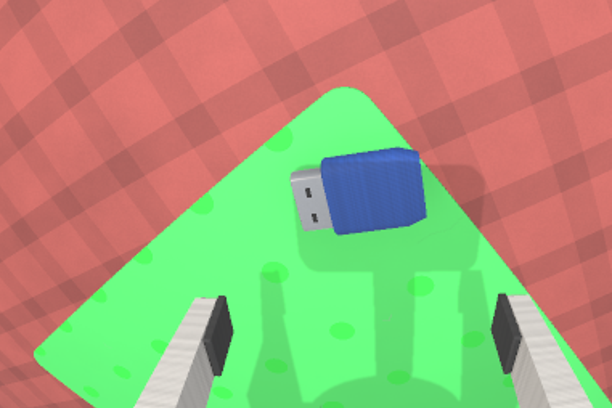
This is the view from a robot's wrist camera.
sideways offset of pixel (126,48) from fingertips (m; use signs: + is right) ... -0.08
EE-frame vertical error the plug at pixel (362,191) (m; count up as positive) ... 0.01
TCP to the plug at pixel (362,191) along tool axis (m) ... 0.04
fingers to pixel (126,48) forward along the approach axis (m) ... 0.06
